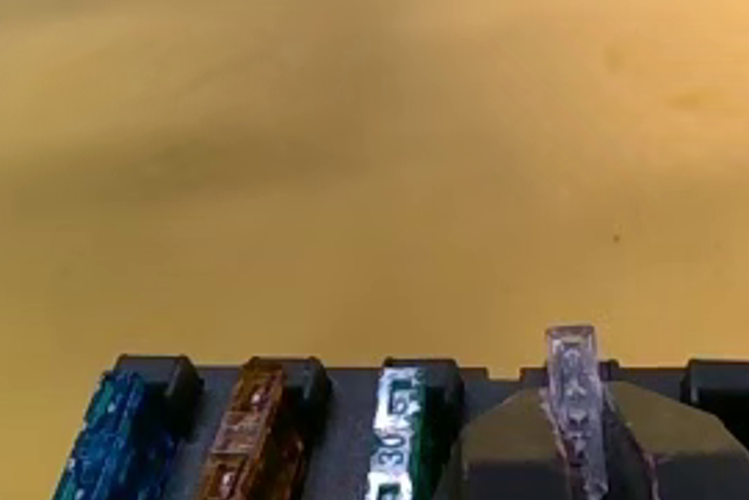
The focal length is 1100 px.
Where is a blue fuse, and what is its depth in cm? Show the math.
Pixel: (114, 470)
Opposite edges: (71, 448), (164, 485)
Size in the image = √((164 − 71)² + (485 − 448)²) = 100 px
Physical size ≈ 1.1 cm
Distance = focal length × physical size / size in the image = 1100 × 1.1 / 100 = 12.1 cm
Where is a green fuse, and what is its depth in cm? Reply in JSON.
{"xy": [399, 429], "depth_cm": 11.6}
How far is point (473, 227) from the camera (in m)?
0.181
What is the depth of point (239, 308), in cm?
17.1
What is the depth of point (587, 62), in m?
0.210
